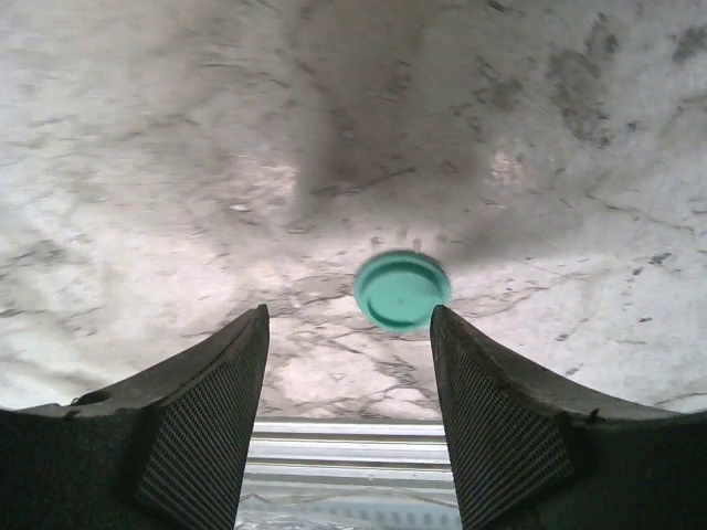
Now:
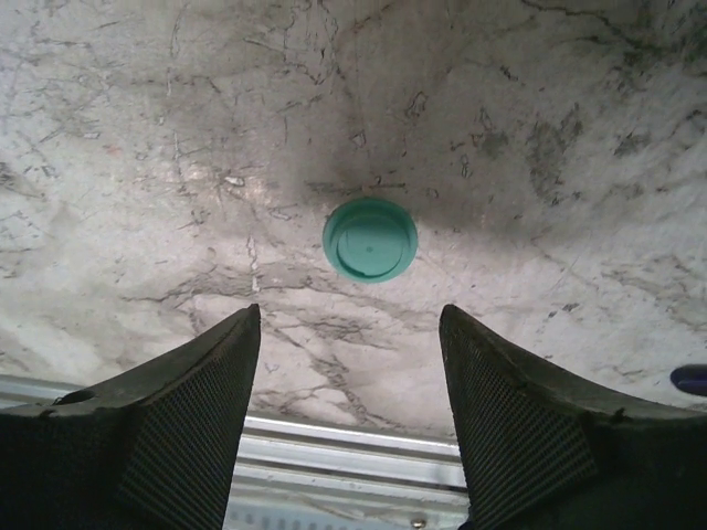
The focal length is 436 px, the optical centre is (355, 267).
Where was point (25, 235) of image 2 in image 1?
[87, 298]
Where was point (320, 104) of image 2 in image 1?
[297, 107]
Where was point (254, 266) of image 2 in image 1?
[288, 285]
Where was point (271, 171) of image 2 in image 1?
[272, 190]
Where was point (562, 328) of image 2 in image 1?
[656, 284]
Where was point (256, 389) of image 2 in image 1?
[329, 398]
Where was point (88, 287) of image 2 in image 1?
[153, 332]
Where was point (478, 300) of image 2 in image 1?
[539, 273]
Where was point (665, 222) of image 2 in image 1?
out of view
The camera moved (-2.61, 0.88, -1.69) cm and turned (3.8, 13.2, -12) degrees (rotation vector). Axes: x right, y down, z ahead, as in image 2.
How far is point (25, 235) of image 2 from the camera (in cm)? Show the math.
Match in image 1: (87, 298)
Lens distortion: small
Without the rotation = (87, 298) rotated by (-3.8, -13.2, 12) degrees = (-82, 256)
Shift in x = -82 - 25 = -107 px
Pixels from centre = -82 - 355 = -437 px
Depth = (focal length · move right - pixels from centre · move ahead) / shift = (436 · (-2.61) - (-437) · (-1.69)) / (-107) = (-1137.96 - 738.53) / (-107) = -1876.49 / (-107) = 17.5 cm
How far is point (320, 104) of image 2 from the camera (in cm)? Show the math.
Match in image 1: (297, 107)
Lens distortion: small
Without the rotation = (297, 107) rotated by (-3.8, -13.2, 12) degrees = (227, 113)
Shift in x = 227 - 320 = -93 px
Pixels from centre = 227 - 355 = -128 px
Depth = (focal length · move right - pixels from centre · move ahead) / shift = (436 · (-2.61) - (-128) · (-1.69)) / (-93) = (-1137.96 - 216.32) / (-93) = -1354.28 / (-93) = 14.6 cm
